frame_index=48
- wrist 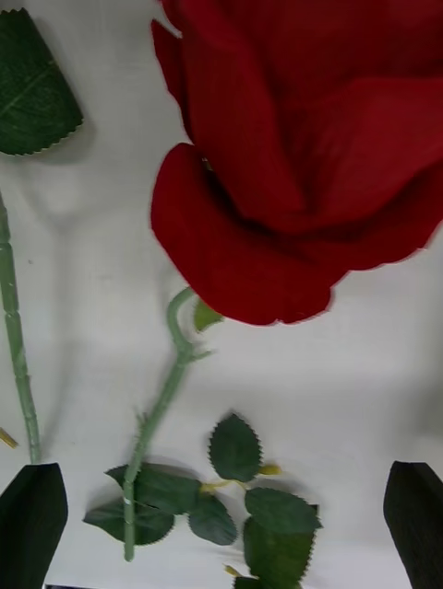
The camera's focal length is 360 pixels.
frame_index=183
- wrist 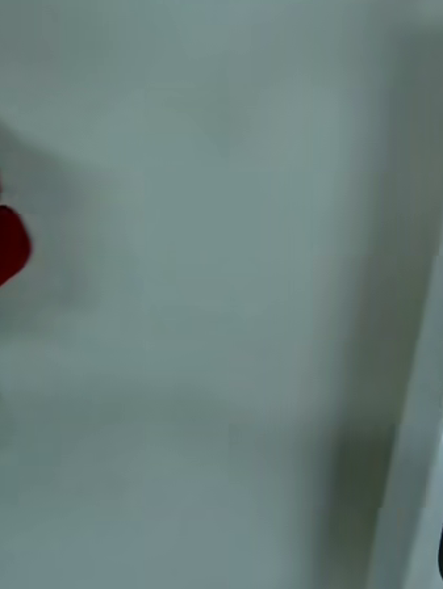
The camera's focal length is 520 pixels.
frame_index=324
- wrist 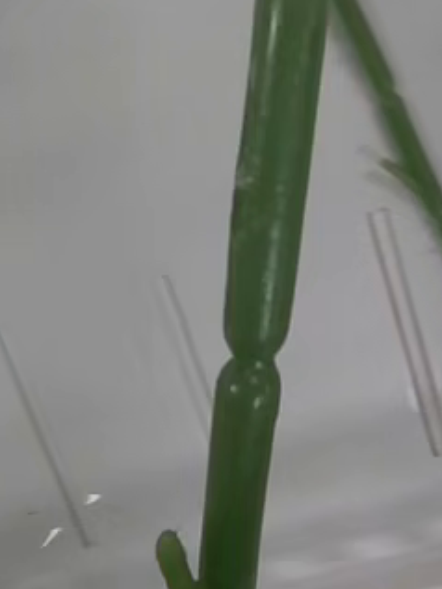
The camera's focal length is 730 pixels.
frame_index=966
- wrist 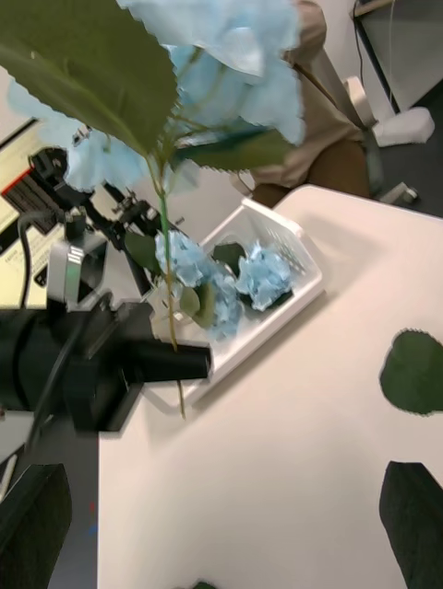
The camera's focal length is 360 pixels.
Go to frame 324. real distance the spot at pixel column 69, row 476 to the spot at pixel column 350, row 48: 142 millimetres
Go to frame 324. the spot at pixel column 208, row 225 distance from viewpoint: 192 millimetres
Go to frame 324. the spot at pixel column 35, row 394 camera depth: 208 millimetres
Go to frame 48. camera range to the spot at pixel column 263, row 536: 211 millimetres
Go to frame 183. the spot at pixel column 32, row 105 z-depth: 167 millimetres
